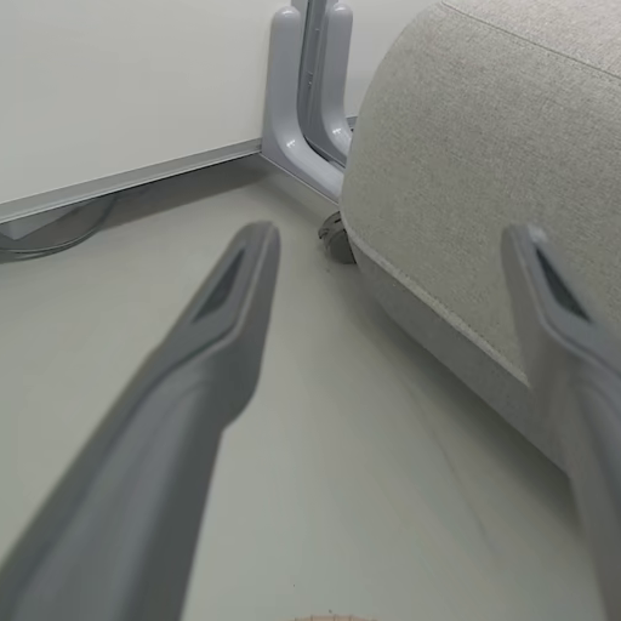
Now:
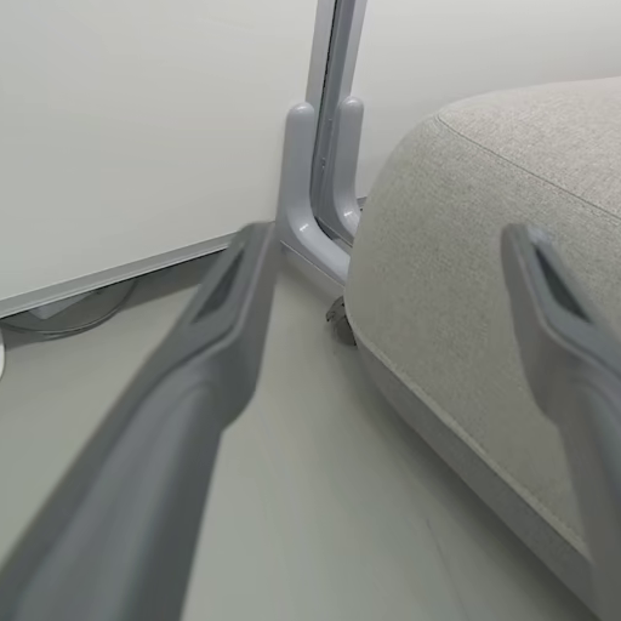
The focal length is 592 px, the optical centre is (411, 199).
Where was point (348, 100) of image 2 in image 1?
[336, 7]
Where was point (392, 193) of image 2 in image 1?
[394, 85]
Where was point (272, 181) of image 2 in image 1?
[256, 92]
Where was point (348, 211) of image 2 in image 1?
[338, 128]
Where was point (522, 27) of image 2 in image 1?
out of view
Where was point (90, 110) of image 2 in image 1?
[56, 0]
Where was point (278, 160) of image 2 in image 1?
[262, 71]
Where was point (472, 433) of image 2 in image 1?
[483, 334]
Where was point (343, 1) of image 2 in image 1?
out of view
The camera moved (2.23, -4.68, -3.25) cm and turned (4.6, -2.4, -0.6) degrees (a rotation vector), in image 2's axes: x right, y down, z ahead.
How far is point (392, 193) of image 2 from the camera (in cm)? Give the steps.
Match in image 1: (394, 85)
Lens distortion: small
With the camera's turn undone = (394, 85) rotated by (-4.6, 2.4, 0.6) degrees = (420, 134)
Shift in y = 134 − 193 = -59 px
Pixels from centre = 134 − 199 = -65 px
Depth = (focal length × move down − pixels from centre × move ahead) ÷ shift = (592 × (-4.68) − (-65) × (-3.25)) ÷ (-59) = (-2770.56 − 211.25) ÷ (-59) = -2981.81 ÷ (-59) = 50.5 cm
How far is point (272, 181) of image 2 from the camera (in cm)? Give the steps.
Match in image 1: (256, 92)
Lens distortion: small
With the camera's turn undone = (256, 92) rotated by (-4.6, 2.4, 0.6) degrees = (285, 140)
Shift in y = 140 − 181 = -41 px
Pixels from centre = 140 − 199 = -59 px
Depth = (focal length × move down − pixels from centre × move ahead) ÷ shift = (592 × (-4.68) − (-59) × (-3.25)) ÷ (-41) = (-2770.56 − 191.75) ÷ (-41) = -2962.31 ÷ (-41) = 72.3 cm
